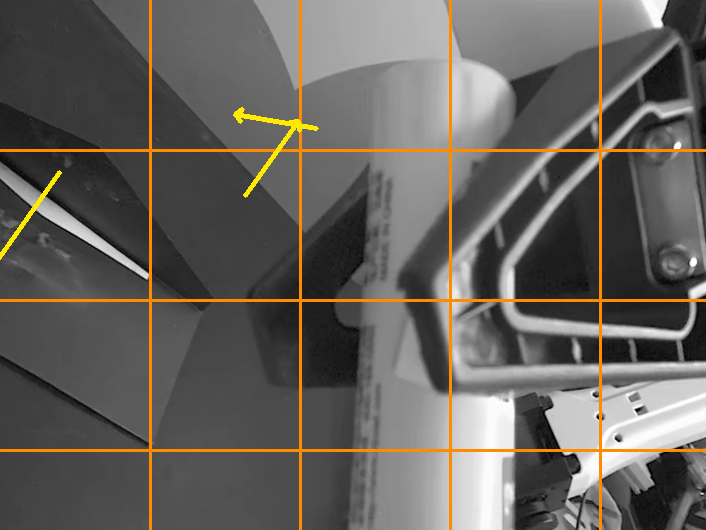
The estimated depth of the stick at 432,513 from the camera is 0.073 m.
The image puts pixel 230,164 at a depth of 0.537 m.
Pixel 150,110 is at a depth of 0.482 m.
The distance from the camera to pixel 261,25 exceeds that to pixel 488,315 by 0.465 m.
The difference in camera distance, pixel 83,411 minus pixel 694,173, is 0.196 m.
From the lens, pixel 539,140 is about 0.080 m away.
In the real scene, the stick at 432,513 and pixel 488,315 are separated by 0.027 m, point to point.
